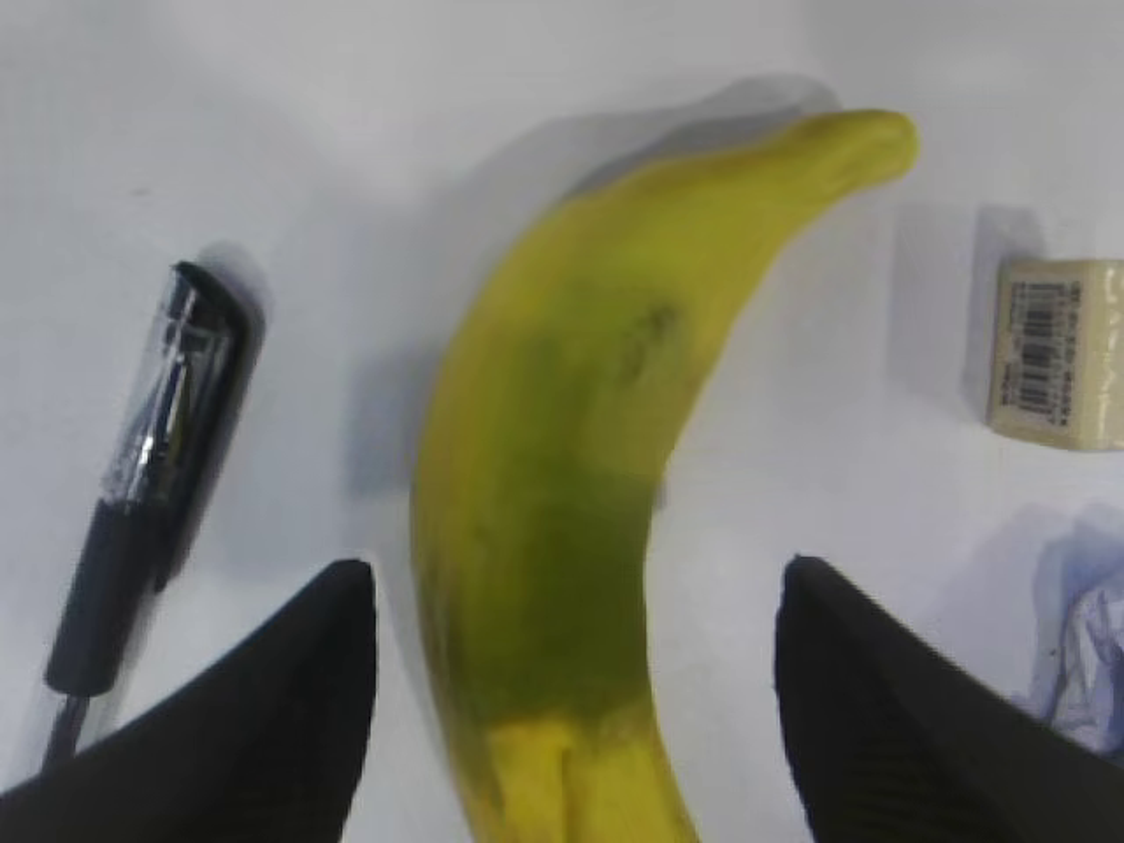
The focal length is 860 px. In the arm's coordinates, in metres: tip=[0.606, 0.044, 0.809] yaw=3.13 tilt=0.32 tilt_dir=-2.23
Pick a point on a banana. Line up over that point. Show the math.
Banana: pixel (606, 473)
Where the gripper would land: (578, 620)
Error right in the picture ≈ 0.002 m
Error up in the picture ≈ 0.022 m
Picture right, in the arm's axes = (cos(yaw), sin(yaw)) = (cos(3.13), sin(3.13)) = (-1.000, 0.012)
Picture up, in the arm's axes = (-sin(yaw), cos(yaw)) = (-0.012, -1.000)
Move = error right × picture right + error up × picture up = 0.002 × (-1.000, 0.012) + 0.022 × (-0.012, -1.000) = (-0.002, -0.022) m
Target = tip + move = (0.606, 0.044) + (-0.002, -0.022) = (0.604, 0.022) m
Length of the move = √((-0.002)² + (-0.022)²) = 0.022 m
Lined up before the move (within 0.02 m)? 0.022 ≥ 0.02, so no
